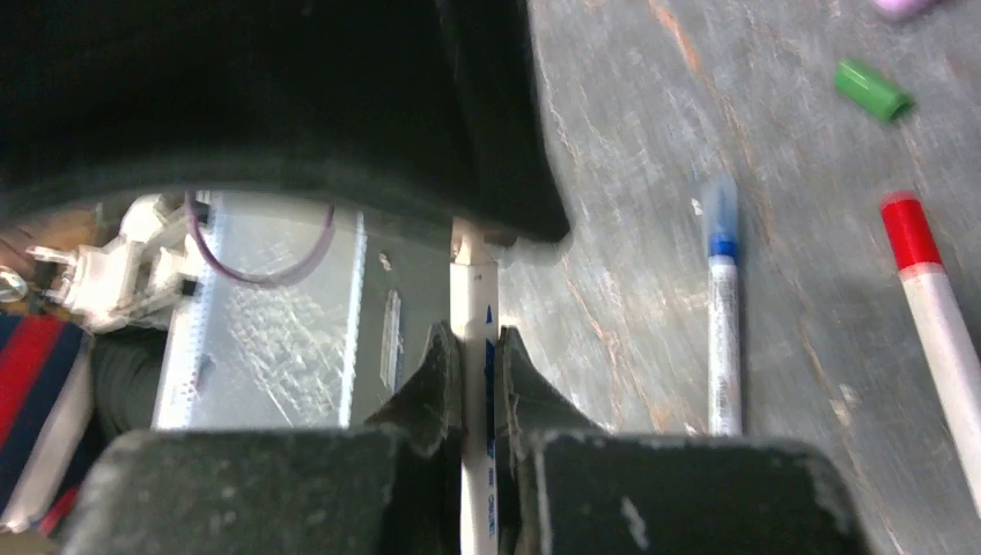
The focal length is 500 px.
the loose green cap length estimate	3.3 cm
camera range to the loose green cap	20.2 cm
